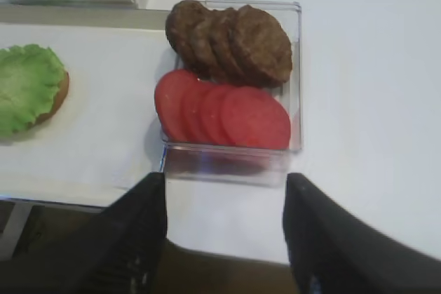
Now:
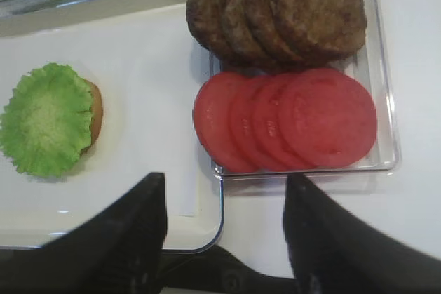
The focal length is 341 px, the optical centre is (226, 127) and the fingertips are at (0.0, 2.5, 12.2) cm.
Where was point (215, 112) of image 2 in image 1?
[173, 94]
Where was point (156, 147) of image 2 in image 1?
[109, 127]
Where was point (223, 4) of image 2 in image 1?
[194, 25]
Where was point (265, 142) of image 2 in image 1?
[207, 126]
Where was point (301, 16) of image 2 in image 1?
[248, 43]
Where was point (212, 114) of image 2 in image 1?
[170, 94]
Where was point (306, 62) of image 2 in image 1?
[246, 79]
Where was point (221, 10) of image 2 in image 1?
[192, 28]
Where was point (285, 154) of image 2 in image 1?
[221, 138]
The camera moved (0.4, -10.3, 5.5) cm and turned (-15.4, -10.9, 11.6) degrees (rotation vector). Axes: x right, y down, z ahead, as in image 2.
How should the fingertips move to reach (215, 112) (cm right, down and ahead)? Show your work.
In image 1: (173, 94)
Lens distortion: small
Corrected for the turn = (173, 94) rotated by (15.4, 10.9, -11.6) degrees = (222, 4)
Parallax in y = 4 - 112 = -108 px
Pixels from centre = 4 - 127 = -123 px
Depth = (focal length * move down - pixels from centre * move ahead) / parallax = (341 * (-10.3) - (-123) * 5.5) / (-108) = (-3512.3 - (-676.5)) / (-108) = -2835.8 / (-108) = 26.3 cm
Right of the camera = (x - centre x) * depth / focal length = (215 - 226) * 26.3 / 341 = -0.8 cm
Down from the camera = (y - centre y) * depth / focal length = (112 - 127) * 26.3 / 341 = -1.2 cm
From the fingertips = (right, down, depth) - fingertips = (-0.8, -1.2, 26.3) - (0.0, 2.5, 12.2) = (-0.8, -3.7, 14.1) cm
Is that point where the fingertips would close? no
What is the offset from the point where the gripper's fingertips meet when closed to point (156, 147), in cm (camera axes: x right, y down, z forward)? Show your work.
In image 1: (109, 127)
Lens distortion: small
Corrected for the turn = (109, 127) rotated by (15.4, 10.9, -11.6) degrees = (169, 53)
Parallax in y = 53 - 147 = -94 px
Pixels from centre = 53 - 127 = -74 px
Depth = (focal length * move down - pixels from centre * move ahead) / parallax = (341 * (-10.3) - (-74) * 5.5) / (-94) = (-3512.3 - (-407)) / (-94) = -3105.3 / (-94) = 33.0 cm
Right of the camera = (x - centre x) * depth / focal length = (156 - 226) * 33.0 / 341 = -6.8 cm
Down from the camera = (y - centre y) * depth / focal length = (147 - 127) * 33.0 / 341 = 1.9 cm
From the fingertips = (right, down, depth) - fingertips = (-6.8, 1.9, 33.0) - (0.0, 2.5, 12.2) = (-6.8, -0.6, 20.8) cm
Is that point where the fingertips would close? no
